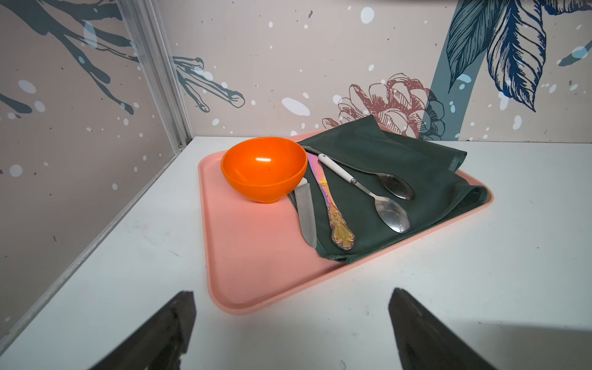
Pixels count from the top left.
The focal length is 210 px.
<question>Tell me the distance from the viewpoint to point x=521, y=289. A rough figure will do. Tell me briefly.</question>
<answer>I'd estimate 0.20 m.</answer>
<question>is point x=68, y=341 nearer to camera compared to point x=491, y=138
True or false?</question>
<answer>true</answer>
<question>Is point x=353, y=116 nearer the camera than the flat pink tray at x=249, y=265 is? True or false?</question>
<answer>false</answer>
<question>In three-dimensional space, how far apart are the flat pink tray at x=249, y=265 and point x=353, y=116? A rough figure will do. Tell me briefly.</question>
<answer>Around 0.36 m, point to point.</answer>
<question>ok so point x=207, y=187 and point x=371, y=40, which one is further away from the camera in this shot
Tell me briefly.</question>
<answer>Point x=371, y=40, by depth.</answer>
